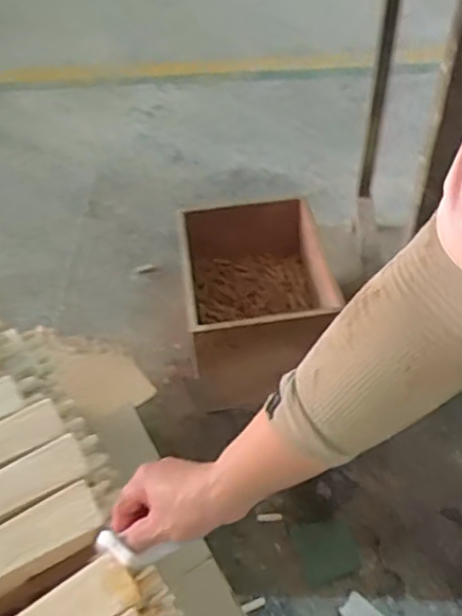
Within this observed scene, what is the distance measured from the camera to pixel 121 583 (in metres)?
0.47

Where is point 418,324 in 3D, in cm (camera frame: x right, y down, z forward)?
(9.9, 0.9, 31.7)

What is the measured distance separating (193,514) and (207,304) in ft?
2.71

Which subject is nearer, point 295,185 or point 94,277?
point 94,277

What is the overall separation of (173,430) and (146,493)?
2.231 ft

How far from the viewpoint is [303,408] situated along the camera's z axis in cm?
37.9

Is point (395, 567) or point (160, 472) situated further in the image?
point (395, 567)

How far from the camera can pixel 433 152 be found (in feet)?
2.45

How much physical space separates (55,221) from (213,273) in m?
0.55

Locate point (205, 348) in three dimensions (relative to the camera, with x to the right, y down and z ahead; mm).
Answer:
(-43, 68, 1015)

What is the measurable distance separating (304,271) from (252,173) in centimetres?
53.5

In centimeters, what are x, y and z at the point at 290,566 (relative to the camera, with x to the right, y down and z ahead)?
(9.5, 41.1, 96.5)

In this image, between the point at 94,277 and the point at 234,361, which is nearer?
the point at 234,361

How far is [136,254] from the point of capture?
153.1 cm

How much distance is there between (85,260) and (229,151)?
1.815 feet

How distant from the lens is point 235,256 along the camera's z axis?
132.8 cm

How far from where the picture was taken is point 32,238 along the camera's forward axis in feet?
5.14

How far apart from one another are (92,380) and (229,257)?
405 mm

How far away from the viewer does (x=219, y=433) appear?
1151 mm

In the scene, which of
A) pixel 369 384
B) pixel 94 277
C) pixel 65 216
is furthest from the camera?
pixel 65 216

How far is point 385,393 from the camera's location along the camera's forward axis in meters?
0.34

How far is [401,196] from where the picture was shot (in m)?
1.48

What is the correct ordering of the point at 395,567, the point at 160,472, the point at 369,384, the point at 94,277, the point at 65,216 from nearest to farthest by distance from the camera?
the point at 369,384 < the point at 160,472 < the point at 395,567 < the point at 94,277 < the point at 65,216
